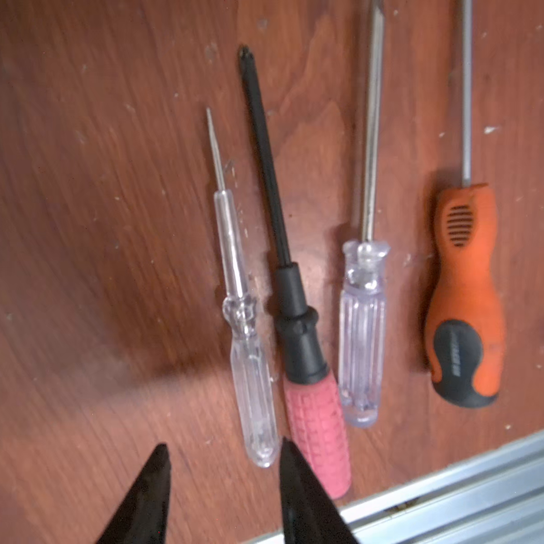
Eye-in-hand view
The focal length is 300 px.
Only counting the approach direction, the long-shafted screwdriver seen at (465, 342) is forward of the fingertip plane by 0.031m.
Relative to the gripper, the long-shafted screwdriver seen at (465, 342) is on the right.
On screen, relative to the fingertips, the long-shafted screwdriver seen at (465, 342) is higher.
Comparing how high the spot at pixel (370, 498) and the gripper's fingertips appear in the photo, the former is lower.
